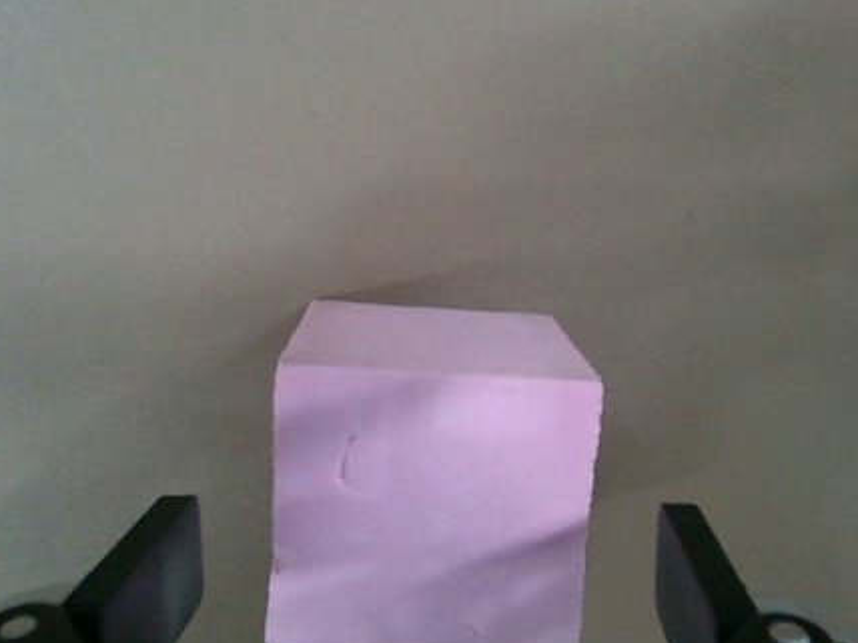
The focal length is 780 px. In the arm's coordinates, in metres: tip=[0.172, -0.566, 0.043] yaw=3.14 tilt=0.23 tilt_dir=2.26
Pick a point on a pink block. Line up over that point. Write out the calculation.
Pink block: pixel (436, 437)
Where the gripper would land: (430, 540)
Offset right in the image ≈ 0.001 m
Offset up in the image ≈ 0.032 m
Image right, in the arm's axes = (cos(yaw), sin(yaw)) = (cos(3.14), sin(3.14)) = (-1.000, 0.002)
Image up, in the arm's axes = (-sin(yaw), cos(yaw)) = (-0.002, -1.000)
Move = offset right × image right + offset up × image up = 0.001 × (-1.000, 0.002) + 0.032 × (-0.002, -1.000) = (-0.001, -0.032) m
Target = tip + move = (0.172, -0.566) + (-0.001, -0.032) = (0.171, -0.598) m
Distance to move = √((-0.001)² + (-0.032)²) = 0.032 m
Lined up already (within 0.02 m)? 0.032 ≥ 0.02, so no
